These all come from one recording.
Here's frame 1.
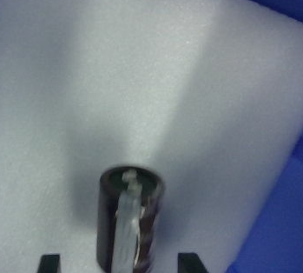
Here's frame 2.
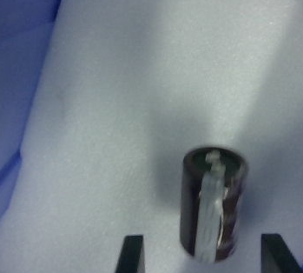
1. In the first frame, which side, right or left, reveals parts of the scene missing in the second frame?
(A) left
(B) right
(B) right
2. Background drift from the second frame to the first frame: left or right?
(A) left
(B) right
(A) left
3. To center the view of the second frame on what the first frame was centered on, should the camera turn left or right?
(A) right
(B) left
(A) right
